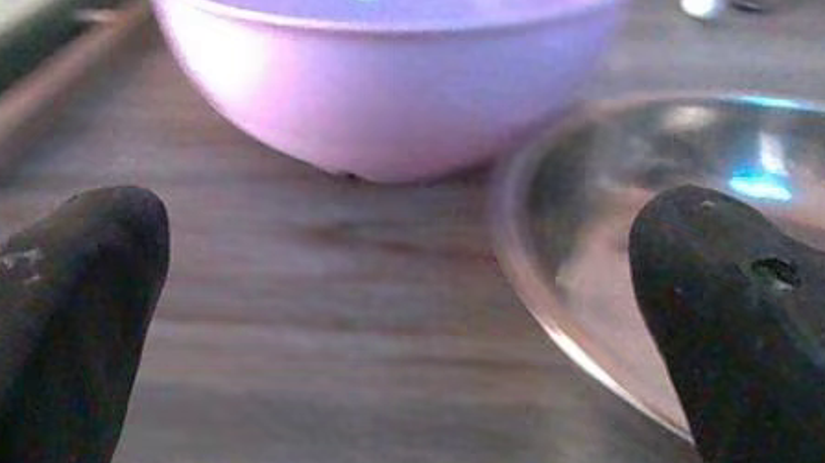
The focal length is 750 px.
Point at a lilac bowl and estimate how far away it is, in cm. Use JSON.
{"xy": [388, 35], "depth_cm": 16.1}
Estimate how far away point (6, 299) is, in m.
0.065
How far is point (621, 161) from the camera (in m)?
0.197
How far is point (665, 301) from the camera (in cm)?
9.0
